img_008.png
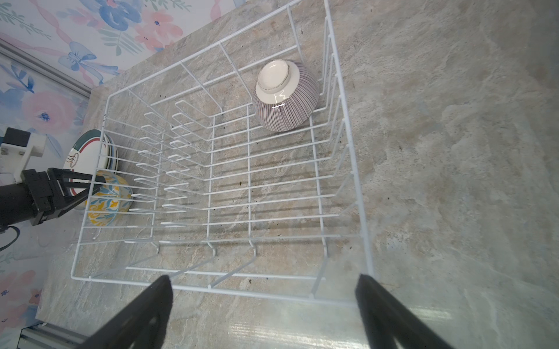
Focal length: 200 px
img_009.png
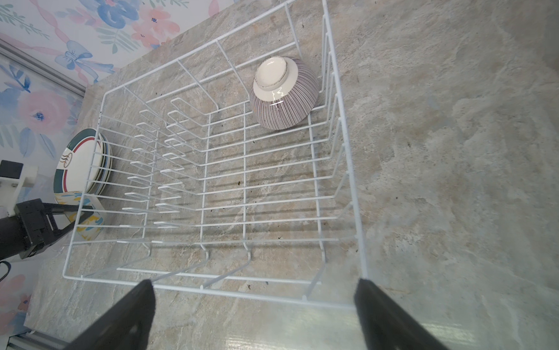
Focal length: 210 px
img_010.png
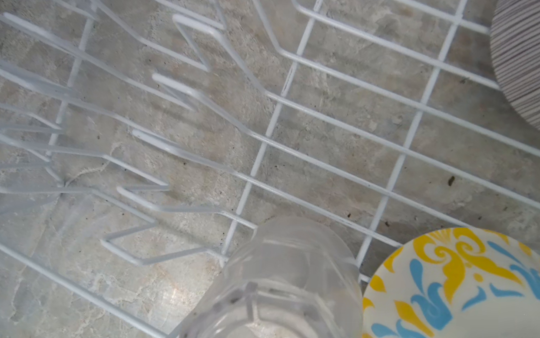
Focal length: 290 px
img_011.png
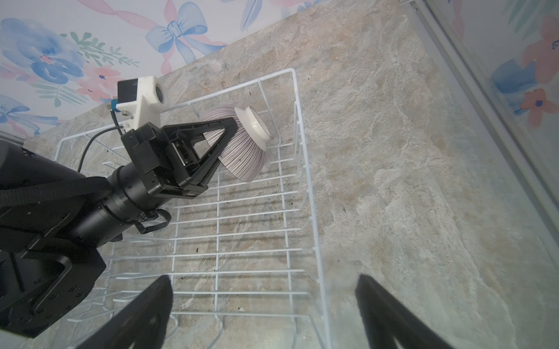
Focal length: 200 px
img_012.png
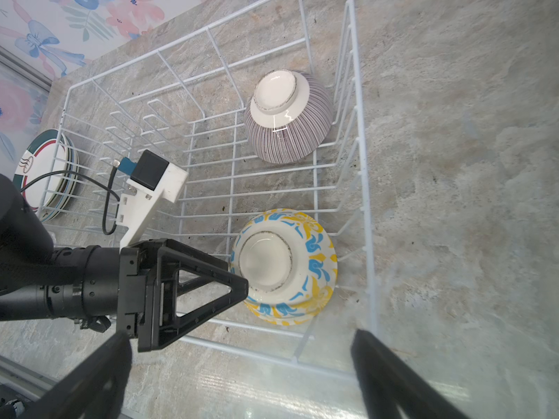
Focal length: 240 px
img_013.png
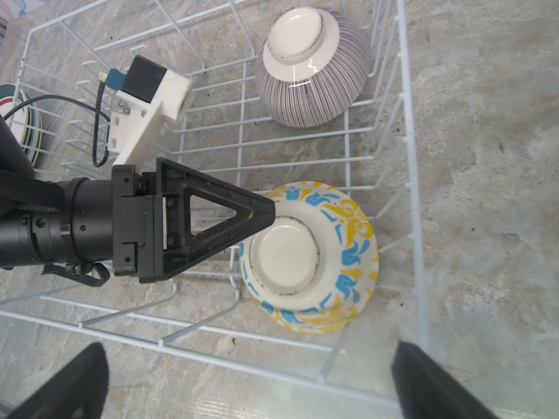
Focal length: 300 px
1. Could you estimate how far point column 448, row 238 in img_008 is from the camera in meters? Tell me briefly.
I'd estimate 0.225 meters.
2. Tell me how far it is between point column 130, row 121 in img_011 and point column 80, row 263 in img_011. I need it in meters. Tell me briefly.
Around 0.149 meters.
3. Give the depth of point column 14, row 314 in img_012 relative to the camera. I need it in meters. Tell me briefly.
0.153 meters from the camera.
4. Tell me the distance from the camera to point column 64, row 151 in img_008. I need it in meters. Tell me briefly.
Its depth is about 0.689 meters.
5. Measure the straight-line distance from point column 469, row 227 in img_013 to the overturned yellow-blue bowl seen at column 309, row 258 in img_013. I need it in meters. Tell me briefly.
Looks like 0.137 meters.
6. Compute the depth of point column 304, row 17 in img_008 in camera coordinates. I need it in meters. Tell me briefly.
Approximately 0.393 meters.
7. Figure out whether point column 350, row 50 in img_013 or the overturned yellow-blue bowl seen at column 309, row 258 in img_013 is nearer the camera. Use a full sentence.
The overturned yellow-blue bowl seen at column 309, row 258 in img_013 is the nearer one.
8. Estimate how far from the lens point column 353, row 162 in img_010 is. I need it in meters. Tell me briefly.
It's about 0.203 meters away.
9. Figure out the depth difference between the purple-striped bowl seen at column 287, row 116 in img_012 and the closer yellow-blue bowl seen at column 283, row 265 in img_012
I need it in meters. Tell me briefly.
Roughly 0.053 meters.
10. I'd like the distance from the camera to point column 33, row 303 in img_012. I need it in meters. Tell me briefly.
Approximately 0.155 meters.
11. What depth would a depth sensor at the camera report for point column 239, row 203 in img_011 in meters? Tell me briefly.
Point column 239, row 203 in img_011 sits about 0.346 meters away.
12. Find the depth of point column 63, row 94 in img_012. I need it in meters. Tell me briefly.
Point column 63, row 94 in img_012 sits about 0.591 meters away.
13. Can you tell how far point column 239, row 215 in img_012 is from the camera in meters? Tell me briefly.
About 0.330 meters.
